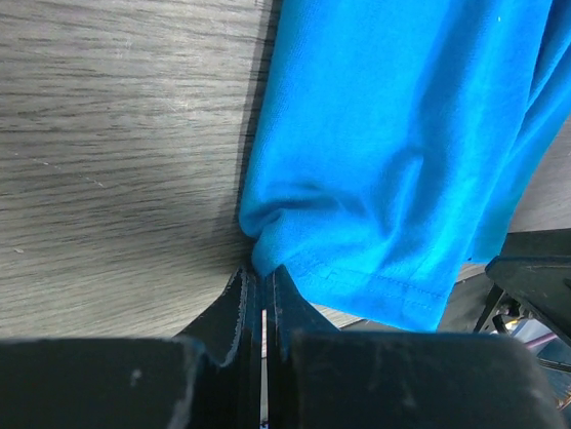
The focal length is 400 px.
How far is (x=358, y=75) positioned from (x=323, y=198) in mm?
43

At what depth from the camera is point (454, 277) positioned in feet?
0.63

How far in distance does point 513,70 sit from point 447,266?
0.285 feet

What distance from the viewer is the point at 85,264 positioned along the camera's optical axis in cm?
11.2

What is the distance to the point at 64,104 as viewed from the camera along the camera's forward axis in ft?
0.29

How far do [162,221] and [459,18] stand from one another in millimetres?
120

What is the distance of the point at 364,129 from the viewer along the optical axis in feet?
0.47

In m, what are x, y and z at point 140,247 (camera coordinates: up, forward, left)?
(-0.010, 0.120, 0.044)

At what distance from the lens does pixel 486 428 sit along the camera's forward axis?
0.03 meters

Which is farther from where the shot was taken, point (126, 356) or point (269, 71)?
point (269, 71)

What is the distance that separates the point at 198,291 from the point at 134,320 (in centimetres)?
2.3

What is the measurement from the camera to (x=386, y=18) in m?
0.12

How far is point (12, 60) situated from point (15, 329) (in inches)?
2.90

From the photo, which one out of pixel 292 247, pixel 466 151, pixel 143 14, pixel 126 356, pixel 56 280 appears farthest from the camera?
pixel 466 151

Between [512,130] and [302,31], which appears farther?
[512,130]

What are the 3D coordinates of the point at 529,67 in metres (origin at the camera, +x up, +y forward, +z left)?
(0.058, 0.162, -0.096)

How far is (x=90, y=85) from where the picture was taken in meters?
0.09

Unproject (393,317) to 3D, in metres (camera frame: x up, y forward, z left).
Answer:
(-0.047, 0.183, -0.049)

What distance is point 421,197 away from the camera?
17.4 cm

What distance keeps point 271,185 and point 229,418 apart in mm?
86

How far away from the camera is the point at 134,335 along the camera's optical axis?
0.448 feet

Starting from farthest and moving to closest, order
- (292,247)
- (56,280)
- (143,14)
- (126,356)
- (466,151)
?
(466,151) → (292,247) → (56,280) → (143,14) → (126,356)

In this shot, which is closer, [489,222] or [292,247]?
[292,247]
